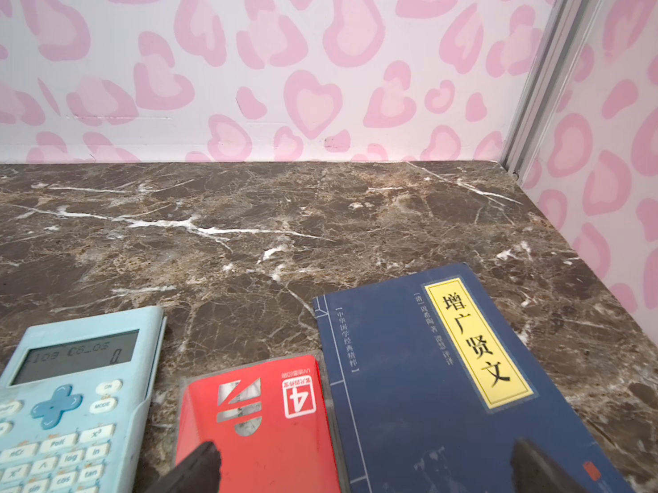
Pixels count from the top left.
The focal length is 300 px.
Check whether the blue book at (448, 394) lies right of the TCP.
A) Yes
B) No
A
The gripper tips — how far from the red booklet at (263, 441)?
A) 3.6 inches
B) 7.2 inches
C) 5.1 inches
A
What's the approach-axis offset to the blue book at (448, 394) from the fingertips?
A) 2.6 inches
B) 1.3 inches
A
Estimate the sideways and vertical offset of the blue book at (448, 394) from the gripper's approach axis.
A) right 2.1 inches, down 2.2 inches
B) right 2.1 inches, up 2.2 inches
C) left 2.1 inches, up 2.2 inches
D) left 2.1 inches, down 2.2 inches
A
